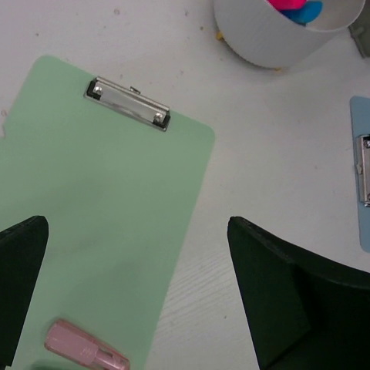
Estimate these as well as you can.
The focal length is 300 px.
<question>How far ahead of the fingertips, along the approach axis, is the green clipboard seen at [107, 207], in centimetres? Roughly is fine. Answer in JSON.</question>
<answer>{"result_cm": 10}</answer>
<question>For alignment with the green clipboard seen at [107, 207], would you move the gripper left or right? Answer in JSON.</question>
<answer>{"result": "left"}</answer>
